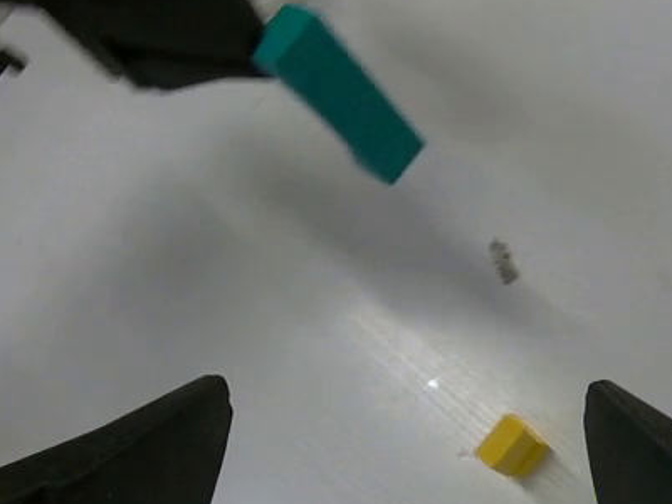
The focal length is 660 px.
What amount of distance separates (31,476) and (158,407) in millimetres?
33

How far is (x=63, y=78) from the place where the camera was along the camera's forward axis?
63.5 centimetres

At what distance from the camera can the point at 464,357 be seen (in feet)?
1.291

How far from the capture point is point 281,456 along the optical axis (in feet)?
1.364

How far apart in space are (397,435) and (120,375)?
0.213 metres

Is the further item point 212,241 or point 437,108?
point 212,241

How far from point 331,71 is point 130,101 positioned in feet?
1.275

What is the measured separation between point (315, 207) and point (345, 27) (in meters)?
0.153

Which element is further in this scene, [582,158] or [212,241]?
[212,241]

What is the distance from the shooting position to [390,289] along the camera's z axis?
1.411ft

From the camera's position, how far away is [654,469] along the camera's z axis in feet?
0.311

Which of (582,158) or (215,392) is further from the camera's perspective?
(582,158)

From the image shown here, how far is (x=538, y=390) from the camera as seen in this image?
0.368 m

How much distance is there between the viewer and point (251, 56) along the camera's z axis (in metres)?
0.248

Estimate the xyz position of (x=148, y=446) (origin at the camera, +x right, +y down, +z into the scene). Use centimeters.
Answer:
(-3.1, 3.2, 11.1)

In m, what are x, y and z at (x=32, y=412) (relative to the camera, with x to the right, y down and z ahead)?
(-0.219, 0.118, 0.505)

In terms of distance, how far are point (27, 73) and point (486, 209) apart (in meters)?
0.459

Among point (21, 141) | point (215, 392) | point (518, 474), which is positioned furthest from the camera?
point (21, 141)

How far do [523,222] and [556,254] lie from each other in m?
0.031

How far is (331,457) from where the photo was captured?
40.2cm

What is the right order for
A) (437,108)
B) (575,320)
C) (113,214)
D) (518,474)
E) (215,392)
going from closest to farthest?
(215,392), (518,474), (575,320), (437,108), (113,214)

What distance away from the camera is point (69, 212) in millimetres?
568

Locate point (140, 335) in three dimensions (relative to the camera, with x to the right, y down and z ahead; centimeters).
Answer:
(-13.9, 6.1, 49.4)
